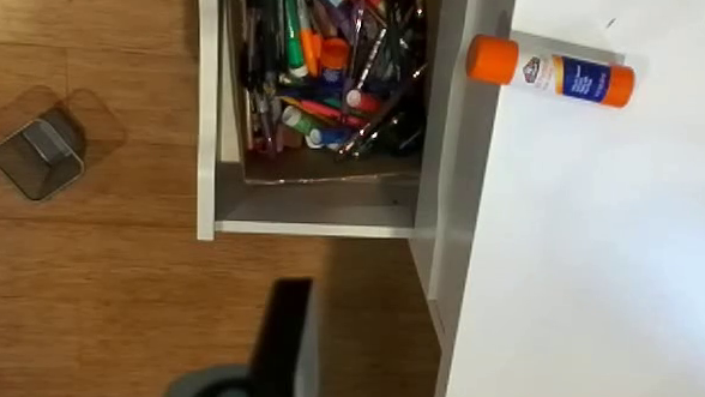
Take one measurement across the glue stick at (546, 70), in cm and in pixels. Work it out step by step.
True size ≈ 10.6 cm
Endpoints: (467, 54), (633, 89)
Size in pixels = sqrt((633 - 467)^2 + (89 - 54)^2) = 170 px
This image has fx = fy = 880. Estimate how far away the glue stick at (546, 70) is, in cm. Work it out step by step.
Distance from the camera = focal length * true size / size in pixels = 880 * 10.6 / 170 = 54.9 cm
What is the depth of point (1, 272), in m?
1.392
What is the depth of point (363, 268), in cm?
148.0
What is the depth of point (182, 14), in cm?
125.3
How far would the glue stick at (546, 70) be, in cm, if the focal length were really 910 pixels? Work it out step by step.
Distance from the camera = focal length * true size / size in pixels = 910 * 10.6 / 170 = 56.7 cm
